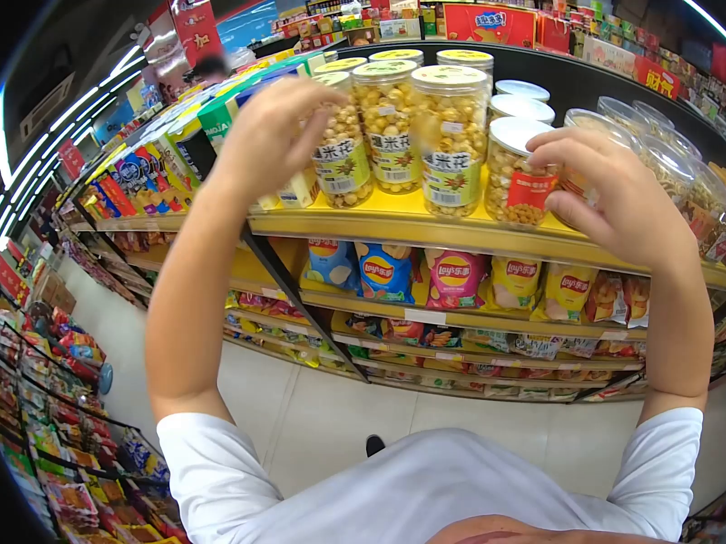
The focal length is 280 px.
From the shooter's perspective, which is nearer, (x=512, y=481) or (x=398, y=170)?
(x=512, y=481)

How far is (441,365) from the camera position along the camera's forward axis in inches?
41.28

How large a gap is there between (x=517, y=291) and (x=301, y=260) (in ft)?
1.958

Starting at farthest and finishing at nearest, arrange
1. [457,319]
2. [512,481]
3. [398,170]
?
1. [457,319]
2. [398,170]
3. [512,481]

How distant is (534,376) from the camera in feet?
2.911

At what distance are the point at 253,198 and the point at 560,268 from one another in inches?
21.41

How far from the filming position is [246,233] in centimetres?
51.7

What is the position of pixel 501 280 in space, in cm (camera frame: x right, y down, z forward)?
(28.1, 1.7, 52.1)

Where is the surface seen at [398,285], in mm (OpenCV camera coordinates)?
(74, 29, 584)

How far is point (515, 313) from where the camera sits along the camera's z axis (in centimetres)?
55.1

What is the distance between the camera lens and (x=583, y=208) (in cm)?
16.2

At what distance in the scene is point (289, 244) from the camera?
0.755 metres

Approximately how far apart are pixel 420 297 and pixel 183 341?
0.538 meters

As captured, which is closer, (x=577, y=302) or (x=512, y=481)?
(x=512, y=481)

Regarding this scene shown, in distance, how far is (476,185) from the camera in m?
0.345

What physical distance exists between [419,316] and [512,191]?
0.385 m

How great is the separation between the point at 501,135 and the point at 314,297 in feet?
1.903

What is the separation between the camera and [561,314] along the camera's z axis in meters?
0.480

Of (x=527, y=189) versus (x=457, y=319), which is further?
(x=457, y=319)

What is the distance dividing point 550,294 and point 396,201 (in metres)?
0.375

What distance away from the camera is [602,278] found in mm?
478

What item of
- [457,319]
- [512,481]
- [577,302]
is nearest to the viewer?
[512,481]

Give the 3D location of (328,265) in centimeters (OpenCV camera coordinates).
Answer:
(-7.9, -1.5, 64.0)
